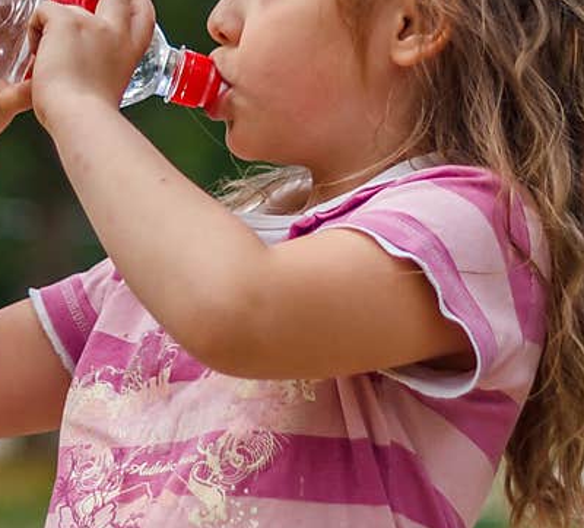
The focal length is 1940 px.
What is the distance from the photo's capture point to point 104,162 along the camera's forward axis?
165 centimetres

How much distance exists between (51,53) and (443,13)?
14.2 inches

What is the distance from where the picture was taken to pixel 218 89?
1849 mm

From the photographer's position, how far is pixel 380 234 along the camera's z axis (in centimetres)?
164

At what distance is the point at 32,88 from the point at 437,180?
37 centimetres

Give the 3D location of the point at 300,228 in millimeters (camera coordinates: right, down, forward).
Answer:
(7, -32, 1750)

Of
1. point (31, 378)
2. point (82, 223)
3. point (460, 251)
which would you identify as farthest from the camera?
point (82, 223)

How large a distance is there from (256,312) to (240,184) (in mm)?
551

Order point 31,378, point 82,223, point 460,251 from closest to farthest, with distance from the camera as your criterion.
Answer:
1. point 460,251
2. point 31,378
3. point 82,223

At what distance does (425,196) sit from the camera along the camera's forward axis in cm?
169

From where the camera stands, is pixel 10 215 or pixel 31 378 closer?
pixel 31 378

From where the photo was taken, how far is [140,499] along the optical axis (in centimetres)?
175

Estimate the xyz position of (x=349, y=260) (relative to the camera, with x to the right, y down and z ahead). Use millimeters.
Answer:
(48, -3, 1620)

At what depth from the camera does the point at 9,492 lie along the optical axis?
11323 mm

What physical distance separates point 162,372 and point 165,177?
0.84 feet

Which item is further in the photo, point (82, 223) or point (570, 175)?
point (82, 223)

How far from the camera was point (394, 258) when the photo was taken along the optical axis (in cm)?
164

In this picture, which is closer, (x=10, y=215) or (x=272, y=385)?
(x=272, y=385)

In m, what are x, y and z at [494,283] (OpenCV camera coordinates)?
(0.18, 0.02, 1.70)

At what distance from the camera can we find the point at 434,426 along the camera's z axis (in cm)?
175

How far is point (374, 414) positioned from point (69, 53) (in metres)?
0.42

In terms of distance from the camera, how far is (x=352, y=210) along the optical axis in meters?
1.72

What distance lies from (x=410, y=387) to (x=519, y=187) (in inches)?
8.4
